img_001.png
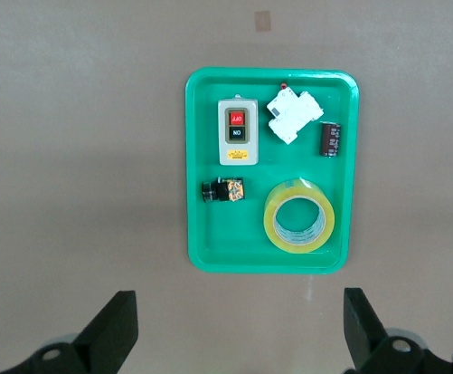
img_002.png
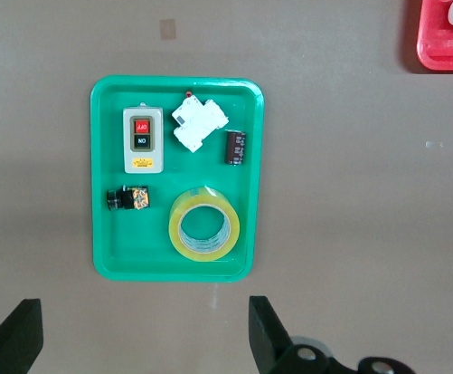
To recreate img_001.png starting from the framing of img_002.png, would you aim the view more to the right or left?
left
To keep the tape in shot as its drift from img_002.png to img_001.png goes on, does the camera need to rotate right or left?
right
